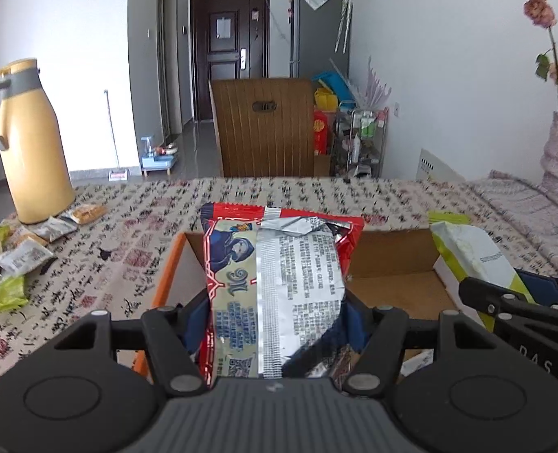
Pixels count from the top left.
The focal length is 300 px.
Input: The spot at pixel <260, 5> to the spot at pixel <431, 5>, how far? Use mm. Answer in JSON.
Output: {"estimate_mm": 3468}
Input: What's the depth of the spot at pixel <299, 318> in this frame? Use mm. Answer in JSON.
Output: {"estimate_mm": 121}
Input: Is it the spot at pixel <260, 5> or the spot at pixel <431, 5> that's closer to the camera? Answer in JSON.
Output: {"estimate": "spot at pixel <431, 5>"}
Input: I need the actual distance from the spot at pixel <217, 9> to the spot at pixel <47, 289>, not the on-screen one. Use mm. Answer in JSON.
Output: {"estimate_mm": 4685}
